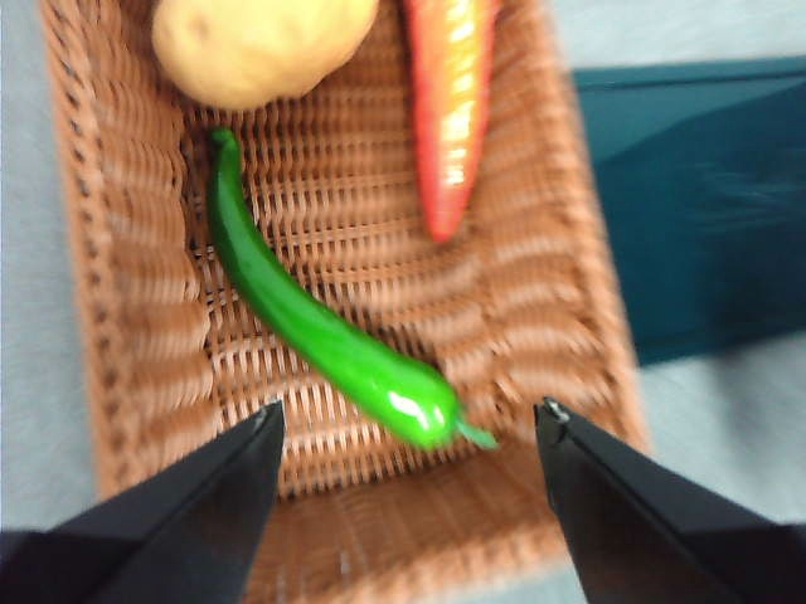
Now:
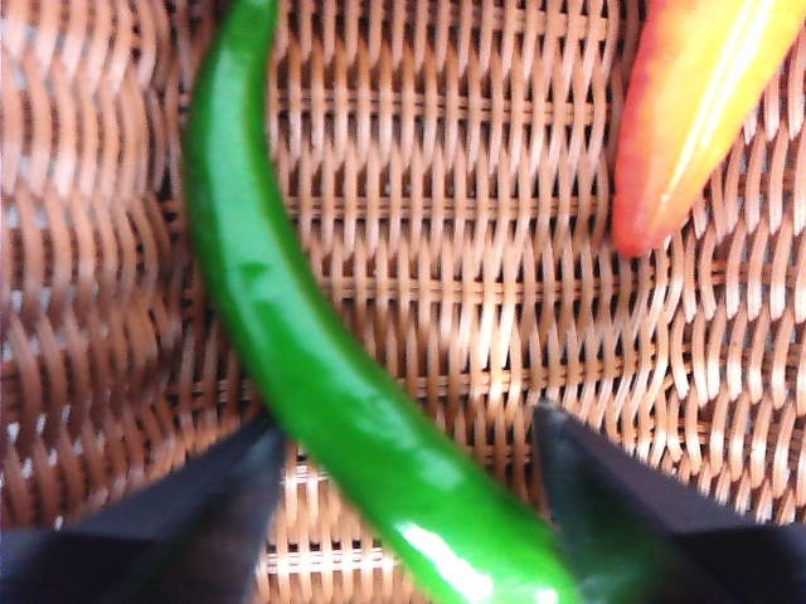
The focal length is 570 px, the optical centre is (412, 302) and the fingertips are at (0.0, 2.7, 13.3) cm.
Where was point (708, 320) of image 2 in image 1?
[493, 272]
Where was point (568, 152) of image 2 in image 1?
[400, 197]
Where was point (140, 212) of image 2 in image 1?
[185, 255]
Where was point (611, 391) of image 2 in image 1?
[455, 320]
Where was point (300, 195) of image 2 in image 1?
[262, 237]
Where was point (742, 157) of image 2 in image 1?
[487, 182]
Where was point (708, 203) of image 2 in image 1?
[477, 211]
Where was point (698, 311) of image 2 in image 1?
[487, 268]
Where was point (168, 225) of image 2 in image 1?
[196, 262]
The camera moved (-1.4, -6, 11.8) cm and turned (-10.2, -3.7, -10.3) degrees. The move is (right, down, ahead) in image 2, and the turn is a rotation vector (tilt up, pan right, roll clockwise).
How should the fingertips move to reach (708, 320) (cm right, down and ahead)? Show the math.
Same point in image 1: (493, 272)
Lens distortion: small
Without the rotation = (493, 272) rotated by (10.2, 3.7, 10.3) degrees = (547, 187)
Disparity in x = 547 − 708 = -161 px
Pixels from centre = 547 − 412 = 135 px
Depth = (focal length × move right − pixels from centre × move ahead) / disparity = (570 × (-1.4) − 135 × 11.8) / (-161) = (-798 − 1593) / (-161) = -2391 / (-161) = 14.9 cm
Right of the camera = (x − centre x) × depth / focal length = (708 − 412) × 14.9 / 570 = 7.7 cm
Down from the camera = (y − centre y) × depth / focal length = (320 − 302) × 14.9 / 570 = 0.5 cm
From the fingertips = (right, down, depth) − fingertips = (7.7, 0.5, 14.9) − (0.0, 2.7, 13.3) = (7.7, -2.2, 1.6) cm
Is that point where the fingertips would close? no
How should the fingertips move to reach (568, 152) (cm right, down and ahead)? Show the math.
Same point in image 1: (400, 197)
Lens distortion: small
Without the rotation = (400, 197) rotated by (10.2, 3.7, 10.3) degrees = (466, 90)
Disparity in x = 466 − 568 = -102 px
Pixels from centre = 466 − 412 = 54 px
Depth = (focal length × move right − pixels from centre × move ahead) / disparity = (570 × (-1.4) − 54 × 11.8) / (-102) = (-798 − 637.2) / (-102) = -1435.2 / (-102) = 14.1 cm
Right of the camera = (x − centre x) × depth / focal length = (568 − 412) × 14.1 / 570 = 3.9 cm
Down from the camera = (y − centre y) × depth / focal length = (152 − 302) × 14.1 / 570 = -3.7 cm
From the fingertips = (right, down, depth) − fingertips = (3.9, -3.7, 14.1) − (0.0, 2.7, 13.3) = (3.9, -6.4, 0.8) cm
Is that point where the fingertips would close? no
